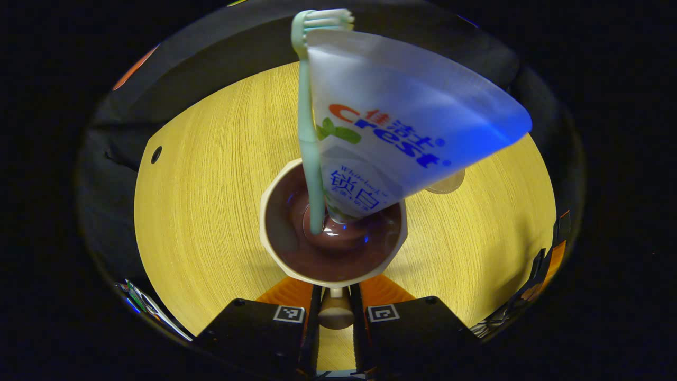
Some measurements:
- dist the surface at (249, 112) to the surface at (227, 130)?
(1) 3cm (2) 2cm (3) 6cm
- 3
- dist the surface at (277, 130) to the surface at (284, 118)?
(1) 6cm (2) 3cm (3) 13cm
- 2
- dist the surface at (248, 140) to the surface at (252, 103)?
(1) 10cm (2) 18cm
- 1
- Depth estimate for the surface at (227, 108), please.
(1) 14cm (2) 25cm
- 2
